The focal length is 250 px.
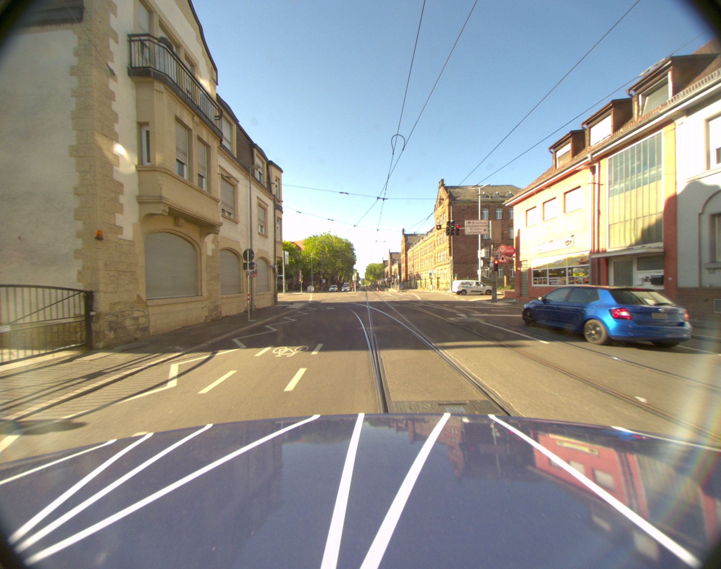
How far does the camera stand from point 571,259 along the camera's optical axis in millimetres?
14036

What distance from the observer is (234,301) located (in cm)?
1359

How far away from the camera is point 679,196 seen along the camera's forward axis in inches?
359

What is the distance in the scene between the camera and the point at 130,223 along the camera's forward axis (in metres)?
7.28

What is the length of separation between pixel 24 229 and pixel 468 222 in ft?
68.2

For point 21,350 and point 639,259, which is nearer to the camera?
point 21,350

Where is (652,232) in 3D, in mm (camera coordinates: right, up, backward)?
(11561, 2178, -10066)

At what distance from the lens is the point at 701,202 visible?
857 cm

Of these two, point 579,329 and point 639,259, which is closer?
point 579,329

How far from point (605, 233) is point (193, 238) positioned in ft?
59.8

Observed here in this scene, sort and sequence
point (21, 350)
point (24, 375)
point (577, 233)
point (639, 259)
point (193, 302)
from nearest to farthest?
point (24, 375), point (21, 350), point (193, 302), point (639, 259), point (577, 233)

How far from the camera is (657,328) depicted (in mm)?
5280

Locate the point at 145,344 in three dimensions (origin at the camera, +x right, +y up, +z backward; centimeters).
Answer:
(-636, -169, -745)

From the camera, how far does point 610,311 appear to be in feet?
18.6

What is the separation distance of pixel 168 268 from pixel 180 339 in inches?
106

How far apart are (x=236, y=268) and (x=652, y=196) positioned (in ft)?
62.9

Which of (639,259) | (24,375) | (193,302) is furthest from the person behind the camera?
(639,259)

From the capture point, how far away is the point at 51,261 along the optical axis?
20.8 ft

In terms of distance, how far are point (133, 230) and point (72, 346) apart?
3394mm

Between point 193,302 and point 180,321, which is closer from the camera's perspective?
point 180,321

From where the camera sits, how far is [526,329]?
8.28 metres

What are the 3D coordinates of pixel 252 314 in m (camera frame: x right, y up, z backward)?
(-6.13, -1.54, -14.22)

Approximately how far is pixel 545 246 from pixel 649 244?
5836mm
